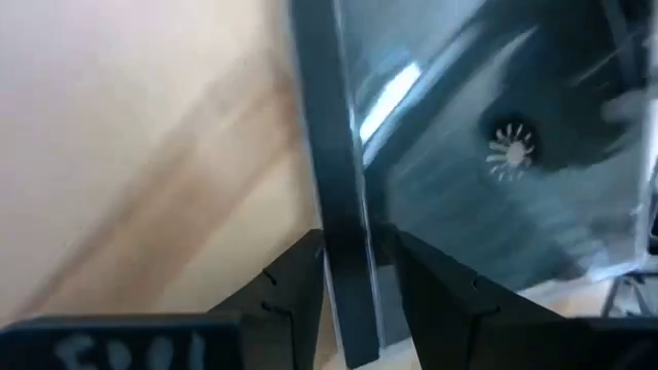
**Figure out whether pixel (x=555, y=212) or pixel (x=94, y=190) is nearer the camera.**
Looks like pixel (x=94, y=190).

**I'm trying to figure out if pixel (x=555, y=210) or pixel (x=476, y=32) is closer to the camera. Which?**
Pixel (x=476, y=32) is in front.

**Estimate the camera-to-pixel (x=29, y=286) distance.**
Close to 71 millimeters.

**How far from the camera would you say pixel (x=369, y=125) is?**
112 millimeters from the camera.

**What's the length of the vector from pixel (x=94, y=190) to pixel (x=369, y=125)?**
The distance is about 79 millimeters.

